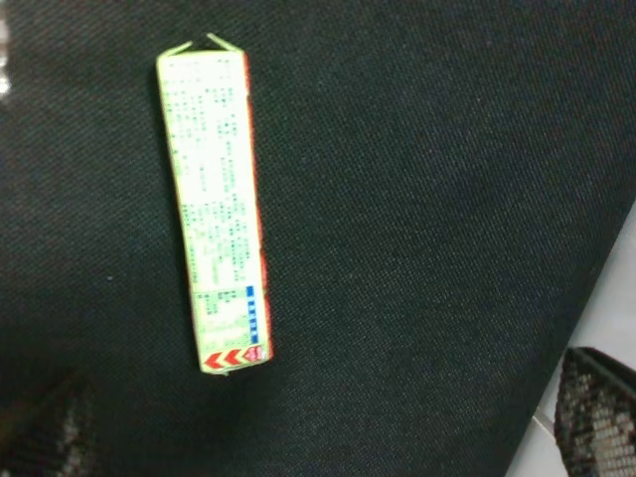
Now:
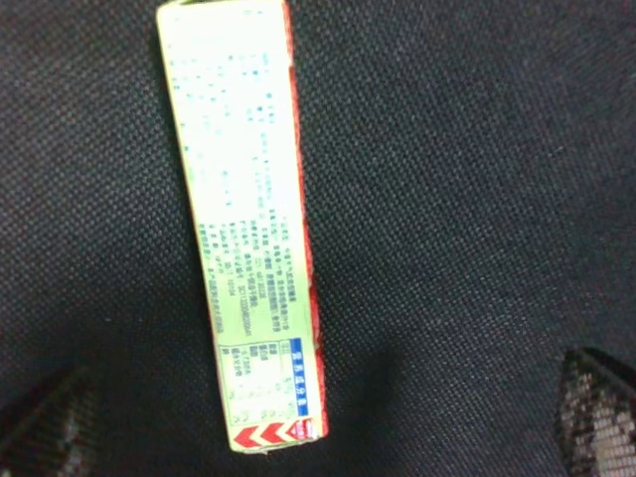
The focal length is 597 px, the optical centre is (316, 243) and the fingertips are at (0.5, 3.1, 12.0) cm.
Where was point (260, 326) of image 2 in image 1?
[225, 277]
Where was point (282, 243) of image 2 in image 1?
[241, 217]
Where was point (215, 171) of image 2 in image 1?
[195, 167]
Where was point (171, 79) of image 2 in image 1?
[166, 104]
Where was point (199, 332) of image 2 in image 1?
[177, 287]
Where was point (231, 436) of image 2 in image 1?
[202, 361]
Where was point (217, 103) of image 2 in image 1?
[197, 121]
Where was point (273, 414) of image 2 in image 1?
[233, 343]
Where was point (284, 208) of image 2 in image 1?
[243, 192]
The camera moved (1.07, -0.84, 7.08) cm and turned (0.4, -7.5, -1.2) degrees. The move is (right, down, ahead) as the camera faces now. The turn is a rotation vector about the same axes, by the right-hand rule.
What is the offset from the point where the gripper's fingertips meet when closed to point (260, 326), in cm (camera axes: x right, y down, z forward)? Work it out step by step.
Same point in image 1: (225, 277)
Lens distortion: small
With the camera's turn undone = (225, 277) rotated by (-0.4, 7.5, 1.2) degrees = (303, 280)
Shift in y = 280 − 326 = -46 px
Pixels from centre = 280 − 243 = 37 px
Depth = (focal length × move down − pixels from centre × move ahead) ÷ shift = (597 × (-0.84) − 37 × 7.08) ÷ (-46) = (-501.48 − 261.96) ÷ (-46) = -763.44 ÷ (-46) = 16.6 cm
Right of the camera = (x − centre x) × depth ÷ focal length = (260 − 316) × 16.6 ÷ 597 = -1.6 cm
Down from the camera = (y − centre y) × depth ÷ focal length = (326 − 243) × 16.6 ÷ 597 = 2.3 cm
From the fingertips = (right, down, depth) − fingertips = (-1.6, 2.3, 16.6) − (0.5, 3.1, 12.0) = (-2.1, -0.8, 4.6) cm
Between the fingers? no
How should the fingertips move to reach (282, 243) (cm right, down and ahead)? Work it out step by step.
Same point in image 1: (241, 217)
Lens distortion: small
With the camera's turn undone = (241, 217) rotated by (-0.4, 7.5, 1.2) degrees = (320, 221)
Shift in x = 320 − 282 = 38 px
Pixels from centre = 320 − 316 = 4 px
Depth = (focal length × move right − pixels from centre × move ahead) ÷ shift = (597 × 1.07 − 4 × 7.08) ÷ 38 = (638.79 − 28.32) ÷ 38 = 610.47 ÷ 38 = 16.1 cm
Right of the camera = (x − centre x) × depth ÷ focal length = (282 − 316) × 16.1 ÷ 597 = -0.9 cm
Down from the camera = (y − centre y) × depth ÷ focal length = (243 − 243) × 16.1 ÷ 597 = 0.0 cm
From the fingertips = (right, down, depth) − fingertips = (-0.9, 0.0, 16.1) − (0.5, 3.1, 12.0) = (-1.4, -3.1, 4.1) cm
Between the fingers? no
